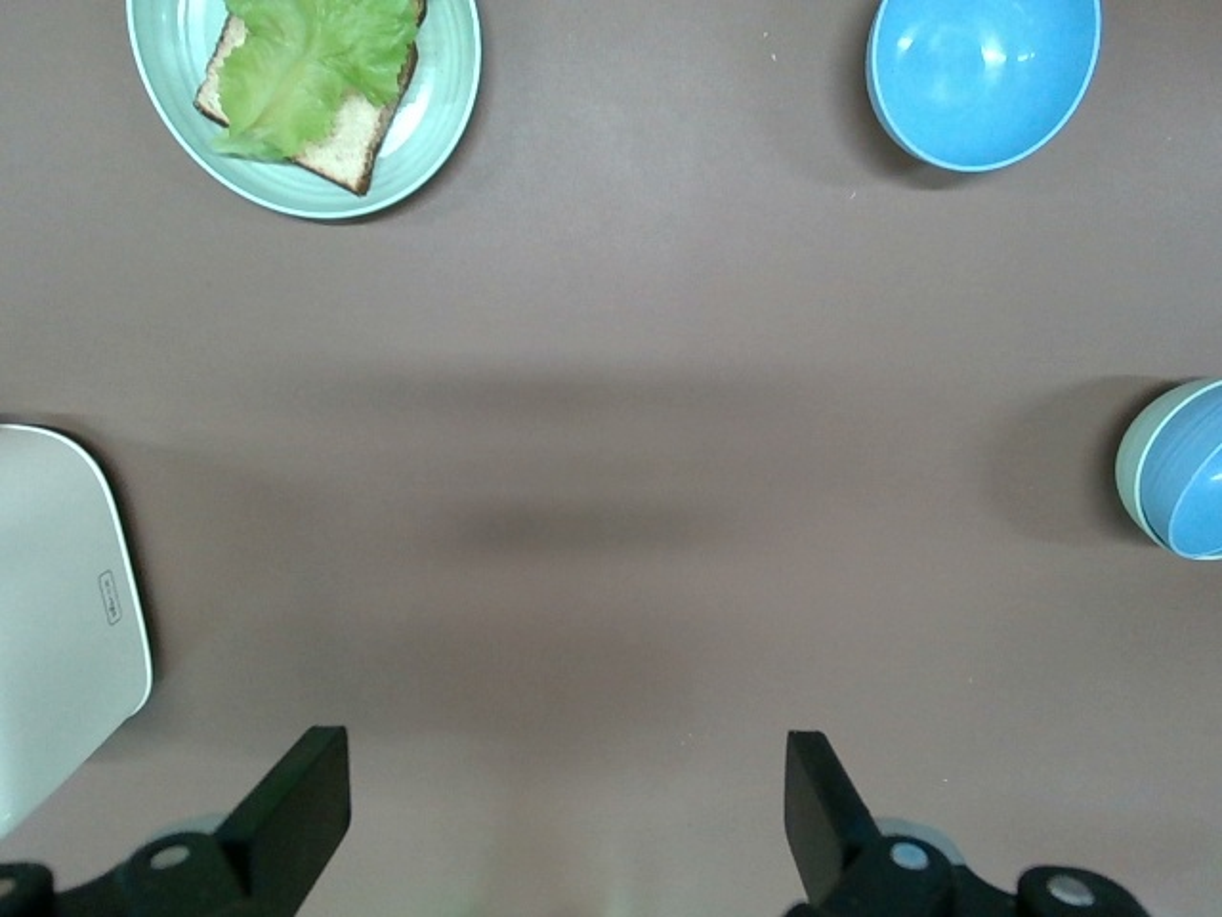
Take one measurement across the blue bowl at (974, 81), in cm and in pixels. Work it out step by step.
Real size ≈ 13.0 cm
Edges: (867, 85), (1087, 85)
Size in pixels = 1087 - 867 = 220 px
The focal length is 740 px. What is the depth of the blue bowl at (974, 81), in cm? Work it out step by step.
Distance = focal length × real size / size in pixels = 740 × 13.0 / 220 = 43.7 cm
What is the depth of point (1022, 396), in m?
0.539
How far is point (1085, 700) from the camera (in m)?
0.621
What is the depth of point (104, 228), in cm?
47.5
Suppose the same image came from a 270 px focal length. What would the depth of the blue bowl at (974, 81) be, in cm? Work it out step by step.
Distance = focal length × real size / size in pixels = 270 × 13.0 / 220 = 16.0 cm
